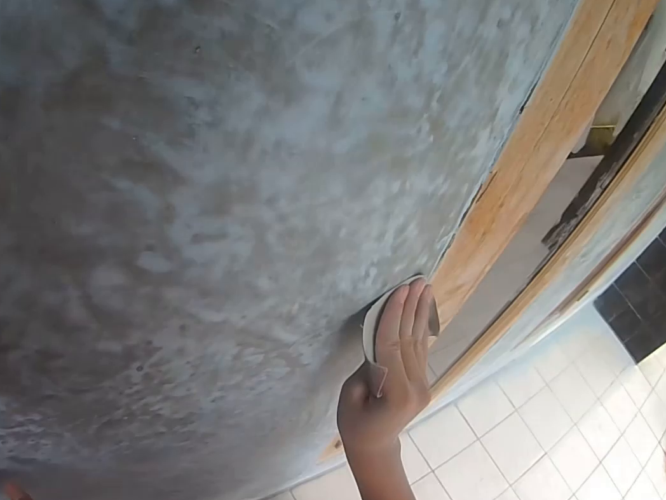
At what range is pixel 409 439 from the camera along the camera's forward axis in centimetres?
165.4

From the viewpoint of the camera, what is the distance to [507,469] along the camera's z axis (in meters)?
1.54

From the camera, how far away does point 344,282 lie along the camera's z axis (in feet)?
0.90

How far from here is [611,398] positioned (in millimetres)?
1905

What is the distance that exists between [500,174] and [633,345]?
115.15 inches

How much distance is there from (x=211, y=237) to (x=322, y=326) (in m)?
0.15

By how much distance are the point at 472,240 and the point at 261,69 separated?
258mm

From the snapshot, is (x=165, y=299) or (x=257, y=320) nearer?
(x=165, y=299)

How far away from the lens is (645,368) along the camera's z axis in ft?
6.88

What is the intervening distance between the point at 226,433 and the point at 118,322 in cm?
29.3

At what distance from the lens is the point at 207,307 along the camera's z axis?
21.5cm

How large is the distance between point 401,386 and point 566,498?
1.97 metres

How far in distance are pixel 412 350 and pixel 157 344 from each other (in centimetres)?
21.3

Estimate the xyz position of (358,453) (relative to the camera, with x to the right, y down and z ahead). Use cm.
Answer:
(2.2, 19.5, 34.0)

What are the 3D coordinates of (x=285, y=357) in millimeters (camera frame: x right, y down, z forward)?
(-42, 91, 325)

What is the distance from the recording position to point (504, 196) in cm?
29.8

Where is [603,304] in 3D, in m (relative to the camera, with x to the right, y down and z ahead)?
(1.934, 0.365, 2.297)

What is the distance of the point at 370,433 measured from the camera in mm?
325

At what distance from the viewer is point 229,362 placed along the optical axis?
28.3 cm
